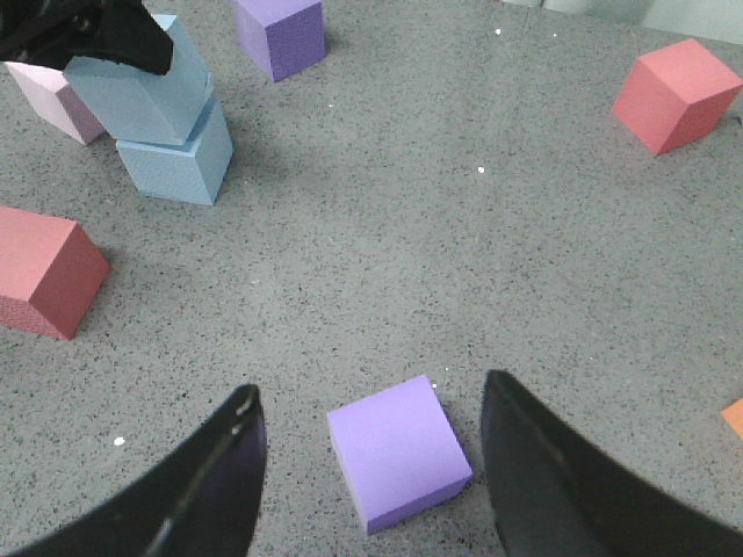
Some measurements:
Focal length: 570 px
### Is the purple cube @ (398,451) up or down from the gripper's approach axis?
down

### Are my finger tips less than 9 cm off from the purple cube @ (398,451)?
no

